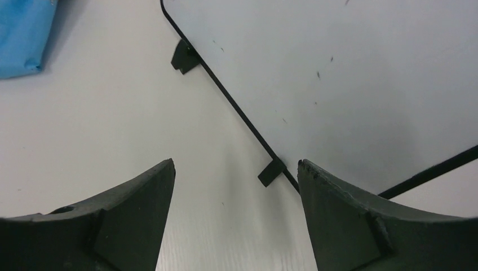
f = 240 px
- fingertip plane to the whiteboard at (x=345, y=73) (millimetres): 49
- the whiteboard at (x=345, y=73) sideways correction (millimetres; positive means right): +71
